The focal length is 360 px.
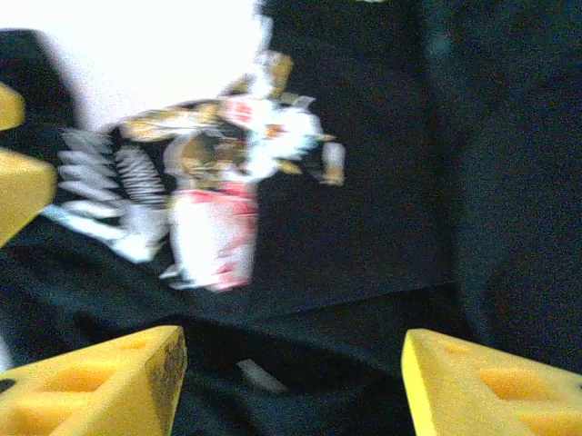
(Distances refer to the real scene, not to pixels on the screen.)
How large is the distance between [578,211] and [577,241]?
1.2cm

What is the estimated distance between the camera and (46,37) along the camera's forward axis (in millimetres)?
287

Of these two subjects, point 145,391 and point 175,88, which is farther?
point 175,88

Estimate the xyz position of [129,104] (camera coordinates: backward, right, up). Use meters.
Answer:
(-0.247, -0.111, 0.079)

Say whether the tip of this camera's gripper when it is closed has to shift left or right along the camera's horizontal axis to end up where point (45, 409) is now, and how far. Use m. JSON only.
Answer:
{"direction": "left", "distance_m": 0.041}

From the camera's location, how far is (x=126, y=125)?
0.590ft

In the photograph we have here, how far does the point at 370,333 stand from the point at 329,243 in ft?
0.11

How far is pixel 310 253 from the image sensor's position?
127mm

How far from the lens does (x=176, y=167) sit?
0.522ft

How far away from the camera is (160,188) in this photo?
0.15 metres

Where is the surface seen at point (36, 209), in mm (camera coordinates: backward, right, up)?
(-121, -86, 3)

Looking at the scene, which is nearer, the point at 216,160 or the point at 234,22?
the point at 216,160

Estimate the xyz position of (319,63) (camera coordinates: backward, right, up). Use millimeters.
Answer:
(-151, 13, 66)

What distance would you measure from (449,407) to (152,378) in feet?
0.20

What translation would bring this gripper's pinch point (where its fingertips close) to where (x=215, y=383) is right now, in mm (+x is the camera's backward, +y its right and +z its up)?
(-44, -30, -31)

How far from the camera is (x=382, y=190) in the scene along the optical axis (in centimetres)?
14.0

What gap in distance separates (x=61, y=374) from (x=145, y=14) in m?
0.28

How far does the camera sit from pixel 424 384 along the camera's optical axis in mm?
81

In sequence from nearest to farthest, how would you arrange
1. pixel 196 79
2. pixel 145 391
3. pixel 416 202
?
pixel 145 391 < pixel 416 202 < pixel 196 79

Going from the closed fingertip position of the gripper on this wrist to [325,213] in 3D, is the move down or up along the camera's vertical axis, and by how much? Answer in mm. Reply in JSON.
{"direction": "up", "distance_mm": 35}

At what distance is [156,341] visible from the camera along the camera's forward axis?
0.08m

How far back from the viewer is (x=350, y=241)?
13.1 centimetres

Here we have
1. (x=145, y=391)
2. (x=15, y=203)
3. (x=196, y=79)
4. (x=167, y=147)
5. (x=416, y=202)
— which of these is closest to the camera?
(x=145, y=391)

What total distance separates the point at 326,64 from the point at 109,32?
210mm

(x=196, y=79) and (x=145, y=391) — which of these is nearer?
(x=145, y=391)

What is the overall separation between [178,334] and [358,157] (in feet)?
0.30

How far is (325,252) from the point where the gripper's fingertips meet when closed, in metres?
0.04
